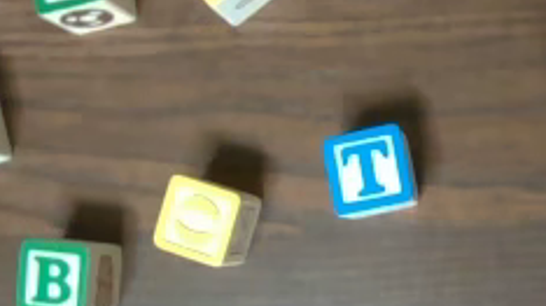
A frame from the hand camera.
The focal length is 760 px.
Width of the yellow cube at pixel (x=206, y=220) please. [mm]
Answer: 38 millimetres, roughly.
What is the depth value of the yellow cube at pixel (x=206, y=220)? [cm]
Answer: It's about 29.7 centimetres away.
